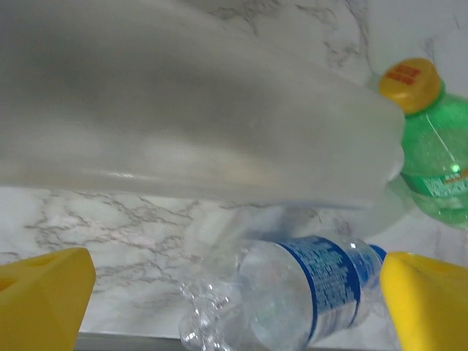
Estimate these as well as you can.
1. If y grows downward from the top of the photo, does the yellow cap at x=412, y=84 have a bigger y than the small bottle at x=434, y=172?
no
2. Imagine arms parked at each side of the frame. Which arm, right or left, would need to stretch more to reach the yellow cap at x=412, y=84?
left
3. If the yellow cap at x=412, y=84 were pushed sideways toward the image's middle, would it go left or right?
left
